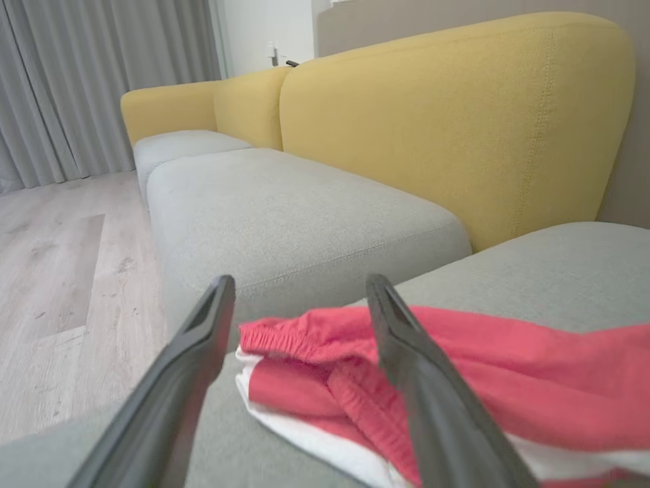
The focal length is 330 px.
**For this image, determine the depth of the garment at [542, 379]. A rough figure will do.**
17 cm

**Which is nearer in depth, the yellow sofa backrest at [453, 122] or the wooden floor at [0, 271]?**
the yellow sofa backrest

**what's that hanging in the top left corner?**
a grey curtain

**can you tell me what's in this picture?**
a gripper is over a sofa with grey seats and a yellow back, with a piece of red and white clothing lying on it, and there's a light wood floor and a grey curtain behind.

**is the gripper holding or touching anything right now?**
its jaws are open around part of the red and white fabric, but it doesn't look gripped yet.

